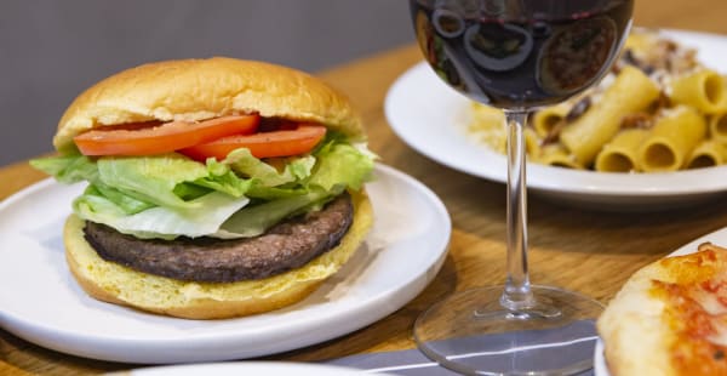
The camera sees the rigatoni pasta located at column 608, row 114 at a depth of 66.8 centimetres.
Judging from the image, the beef patty located at column 229, row 254 is about 8.9 centimetres long.
End to end, the burger bottom bun located at column 206, row 292 spans about 9.9 centimetres.
In camera coordinates, the burger bottom bun located at column 206, row 292 has a depth of 52.1 centimetres.
The camera depth at the red tomato slice located at column 162, row 136 is 53.2 centimetres.
Measured along its longest side, the burger top bun located at column 206, row 96 is about 10.6 centimetres.
